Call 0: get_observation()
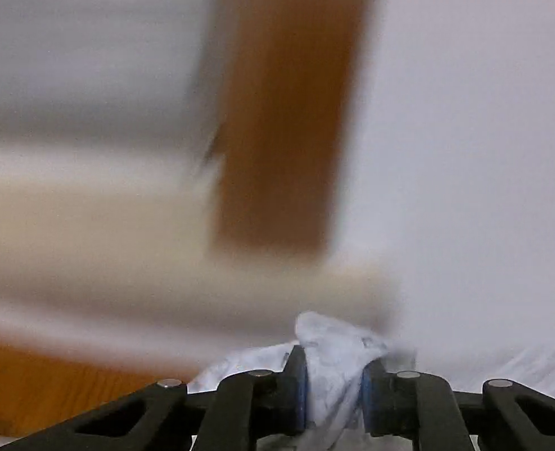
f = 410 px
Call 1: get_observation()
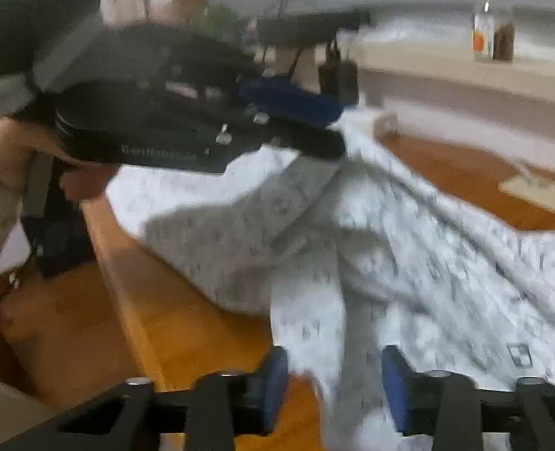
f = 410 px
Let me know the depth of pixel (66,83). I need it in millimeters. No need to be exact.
about 179 mm

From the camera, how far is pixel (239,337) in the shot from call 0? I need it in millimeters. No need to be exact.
about 320 mm

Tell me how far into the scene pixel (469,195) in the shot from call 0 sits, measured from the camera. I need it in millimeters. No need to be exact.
about 263 mm

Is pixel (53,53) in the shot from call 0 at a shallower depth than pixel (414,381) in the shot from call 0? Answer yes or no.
no

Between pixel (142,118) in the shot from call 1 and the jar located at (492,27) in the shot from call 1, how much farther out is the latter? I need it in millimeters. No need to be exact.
about 195 mm

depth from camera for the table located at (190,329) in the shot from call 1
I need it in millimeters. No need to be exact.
about 260 mm

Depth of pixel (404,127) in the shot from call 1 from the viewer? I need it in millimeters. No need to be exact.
about 568 mm

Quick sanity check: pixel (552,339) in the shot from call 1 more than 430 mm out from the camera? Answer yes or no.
no

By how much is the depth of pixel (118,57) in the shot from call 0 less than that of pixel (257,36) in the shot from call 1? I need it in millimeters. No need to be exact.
399 mm

